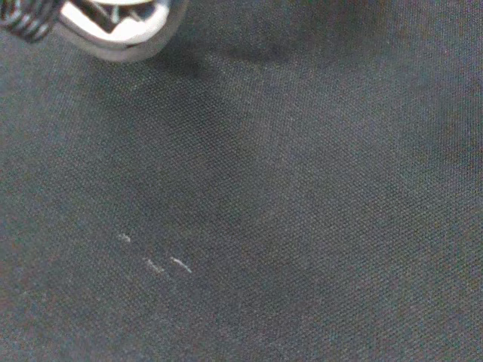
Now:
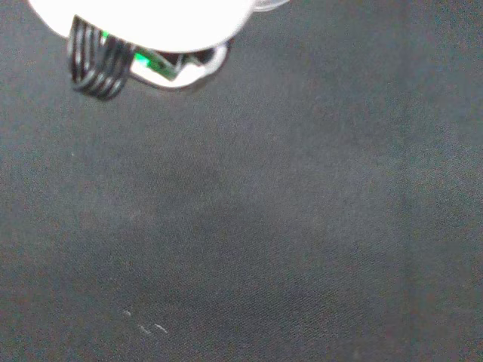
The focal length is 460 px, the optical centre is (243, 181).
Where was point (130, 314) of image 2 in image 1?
[129, 239]
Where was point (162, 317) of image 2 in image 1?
[183, 247]
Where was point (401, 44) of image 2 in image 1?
out of view
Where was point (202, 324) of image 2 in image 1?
[249, 261]
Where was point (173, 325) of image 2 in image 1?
[202, 260]
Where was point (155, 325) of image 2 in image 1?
[172, 259]
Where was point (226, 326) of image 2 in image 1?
[288, 265]
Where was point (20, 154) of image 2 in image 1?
out of view
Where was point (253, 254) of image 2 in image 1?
[331, 154]
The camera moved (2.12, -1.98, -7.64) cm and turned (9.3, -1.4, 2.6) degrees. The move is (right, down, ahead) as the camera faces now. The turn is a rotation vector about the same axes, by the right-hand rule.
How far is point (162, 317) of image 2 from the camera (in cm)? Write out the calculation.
Match in image 1: (183, 247)
Lens distortion: small
Without the rotation = (183, 247) rotated by (-9.3, 1.4, -2.6) degrees = (197, 328)
Parallax in x = 197 - 162 = 35 px
Pixels from centre = 197 - 243 = -46 px
Depth = (focal length * move right - pixels from centre * move ahead) / parallax = (460 * 2.12 - (-46) * (-7.64)) / 35 = (975.2 - 351.44) / 35 = 623.76 / 35 = 17.8 cm
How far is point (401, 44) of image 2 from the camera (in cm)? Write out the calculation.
Match in image 1: out of view, so can't triangulate
Depth by eye: about 25.1 cm
